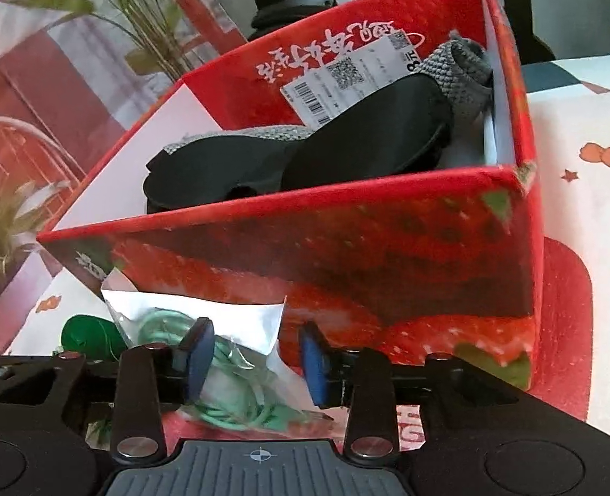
Find how much deeper the point at [74, 157] is than the point at [364, 429] in this image. Measure in centimetres. Say it as you would aloud.

forty-nine centimetres

In terms of depth, which comes first from the camera: the point at [123, 6] or the point at [241, 273]?

the point at [241, 273]

how far away is the point at [526, 235] from the camera in this shot
Measure in centimetres. Say it as you would aloud.

nine centimetres

